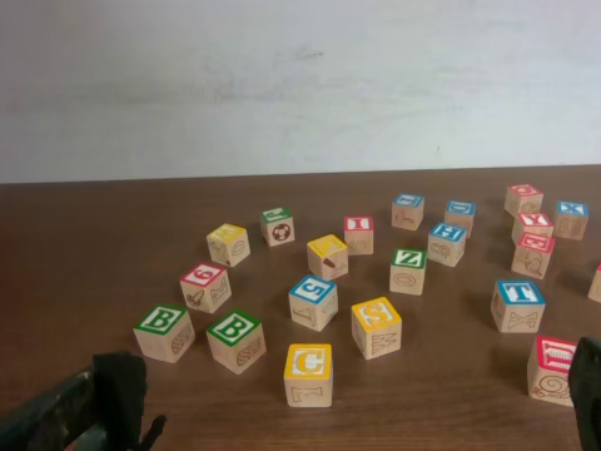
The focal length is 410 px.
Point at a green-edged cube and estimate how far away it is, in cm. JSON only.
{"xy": [237, 342], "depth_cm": 29.0}
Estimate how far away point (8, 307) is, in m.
0.378
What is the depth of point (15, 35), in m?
0.526
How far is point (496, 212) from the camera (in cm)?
50.6
